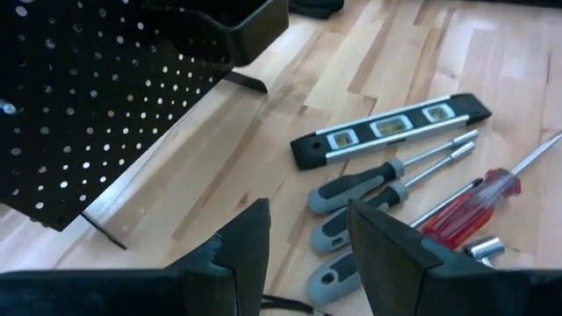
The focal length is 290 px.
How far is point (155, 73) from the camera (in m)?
0.310
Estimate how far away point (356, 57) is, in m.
0.425
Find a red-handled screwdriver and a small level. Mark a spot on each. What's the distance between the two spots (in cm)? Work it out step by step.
Red-handled screwdriver: at (465, 215), depth ≈ 24.4 cm
Small level: at (420, 121), depth ≈ 32.2 cm
Gap across the image ≈ 9.2 cm
Depth gap = 32.2 - 24.4 = 7.8 cm
Straight-line distance = √(gap across the image² + depth gap²) = √(9.2² + 7.8²) = 12.1 cm
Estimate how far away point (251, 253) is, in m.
0.072
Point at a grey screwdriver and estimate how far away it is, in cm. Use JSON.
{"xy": [335, 281], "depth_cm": 22.5}
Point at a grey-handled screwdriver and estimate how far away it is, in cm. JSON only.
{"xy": [349, 187], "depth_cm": 27.1}
